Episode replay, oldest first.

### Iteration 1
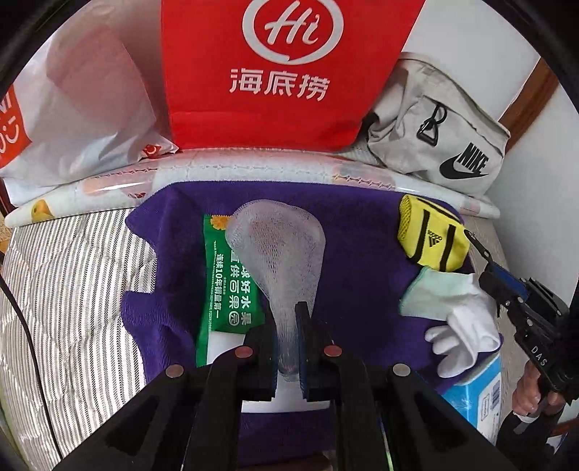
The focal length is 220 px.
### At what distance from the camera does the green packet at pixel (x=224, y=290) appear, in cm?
15.7

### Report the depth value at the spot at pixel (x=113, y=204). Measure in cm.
15.6

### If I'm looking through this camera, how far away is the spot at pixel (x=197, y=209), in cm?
17.1

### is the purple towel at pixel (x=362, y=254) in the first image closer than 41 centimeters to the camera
yes


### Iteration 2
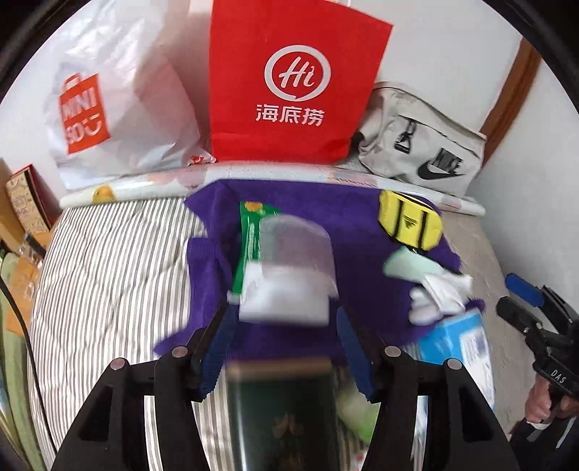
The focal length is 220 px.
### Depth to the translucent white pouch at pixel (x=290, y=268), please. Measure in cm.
20.3

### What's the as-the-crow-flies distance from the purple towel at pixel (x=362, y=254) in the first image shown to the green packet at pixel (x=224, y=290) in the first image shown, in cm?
13.3

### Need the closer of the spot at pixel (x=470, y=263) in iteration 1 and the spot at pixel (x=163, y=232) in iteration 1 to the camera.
spot at pixel (x=163, y=232) in iteration 1

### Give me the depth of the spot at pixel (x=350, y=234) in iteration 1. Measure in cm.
21.4

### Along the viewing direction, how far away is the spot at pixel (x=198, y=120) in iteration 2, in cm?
28.0

